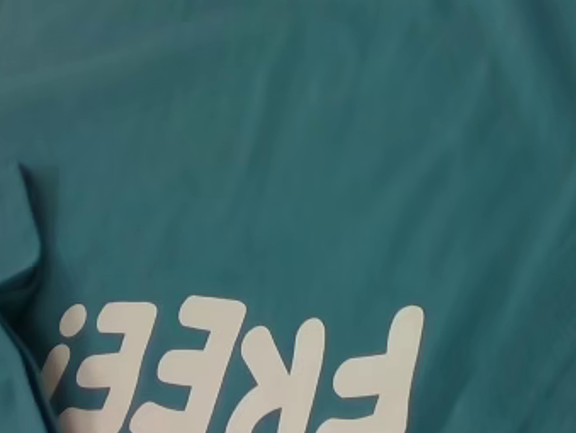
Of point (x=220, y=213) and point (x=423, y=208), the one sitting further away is point (x=220, y=213).
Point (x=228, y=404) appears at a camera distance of 332 millimetres.
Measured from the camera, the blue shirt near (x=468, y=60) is 341 millimetres away.
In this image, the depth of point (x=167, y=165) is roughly 415 millimetres.
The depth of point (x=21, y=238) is 444 millimetres.
